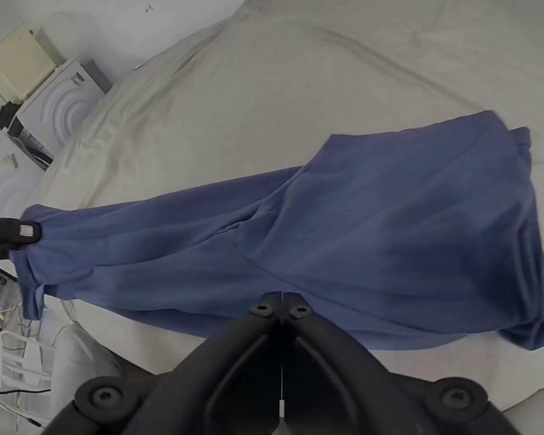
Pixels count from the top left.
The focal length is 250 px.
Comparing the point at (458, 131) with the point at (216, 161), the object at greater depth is the point at (216, 161).
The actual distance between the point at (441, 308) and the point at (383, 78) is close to 26.5 centimetres.
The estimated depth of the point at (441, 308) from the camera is 12.0 centimetres.
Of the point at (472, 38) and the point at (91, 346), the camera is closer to the point at (472, 38).
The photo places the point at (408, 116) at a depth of 21.9 centimetres.
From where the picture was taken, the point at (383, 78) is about 25.7 centimetres away.
